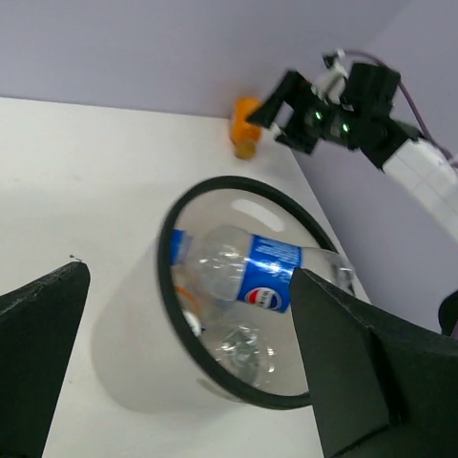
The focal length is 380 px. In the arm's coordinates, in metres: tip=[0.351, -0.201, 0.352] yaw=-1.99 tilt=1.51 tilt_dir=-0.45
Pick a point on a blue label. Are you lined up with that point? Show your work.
Blue label: pixel (273, 260)
Spot straight below the gripper: (33, 409)
Offset right in the image ≈ 0.109 m
Offset up in the image ≈ 0.076 m
Image right, in the arm's axes = (cos(yaw), sin(yaw)) = (cos(-1.99), sin(-1.99)) = (-0.407, -0.913)
Image up, in the arm's axes = (-sin(yaw), cos(yaw)) = (0.913, -0.407)
Move = offset right × image right + offset up × image up = 0.109 × (-0.407, -0.913) + 0.076 × (0.913, -0.407) = (0.025, -0.130) m
Target = tip + move = (0.351, -0.201) + (0.025, -0.130) = (0.376, -0.331) m
Length of the move = √(0.025² + (-0.130)²) = 0.132 m
Lined up (within 0.02 m)? 0.132 ≥ 0.02, so no
